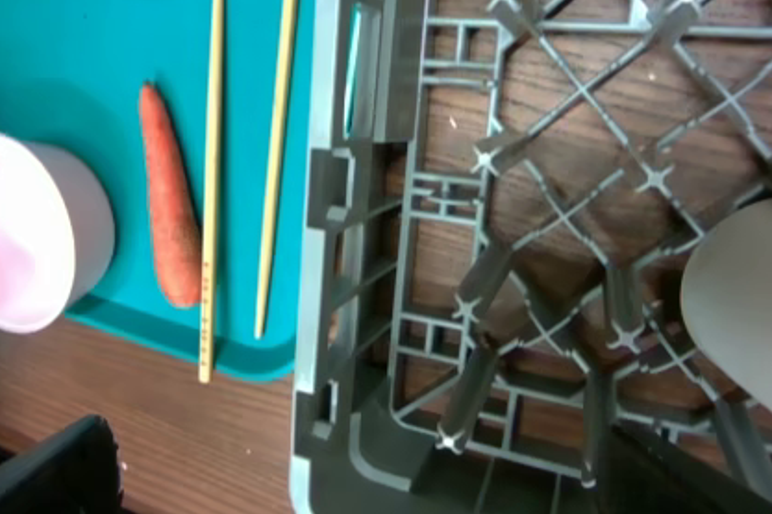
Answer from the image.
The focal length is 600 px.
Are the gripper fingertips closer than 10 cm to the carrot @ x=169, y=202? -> no
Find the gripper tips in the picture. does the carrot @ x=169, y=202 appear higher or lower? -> The carrot @ x=169, y=202 is higher in the picture.
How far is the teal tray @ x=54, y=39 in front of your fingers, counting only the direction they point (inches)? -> 12.4 in along the approach axis.
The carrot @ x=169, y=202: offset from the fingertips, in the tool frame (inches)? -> The gripper should go 4.2 in to the left, 2.2 in down and 9.5 in forward.
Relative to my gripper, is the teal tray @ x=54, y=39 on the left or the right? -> For the teal tray @ x=54, y=39, it's left.
